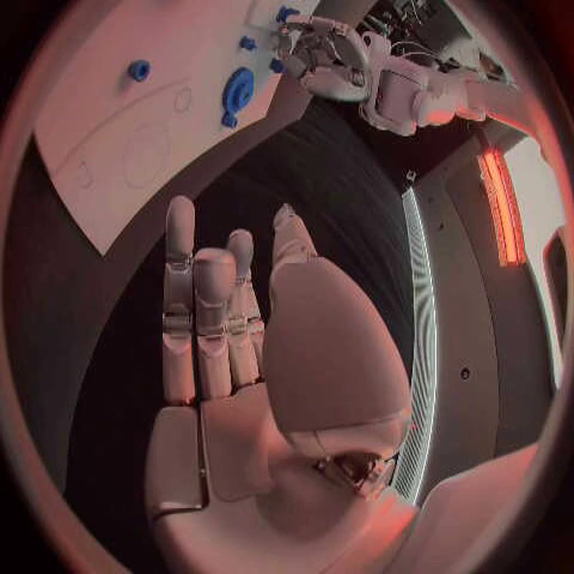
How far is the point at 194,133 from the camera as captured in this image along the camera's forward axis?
16.0cm

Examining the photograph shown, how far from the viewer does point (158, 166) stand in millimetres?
139

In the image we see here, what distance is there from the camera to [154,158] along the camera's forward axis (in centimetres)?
12.7
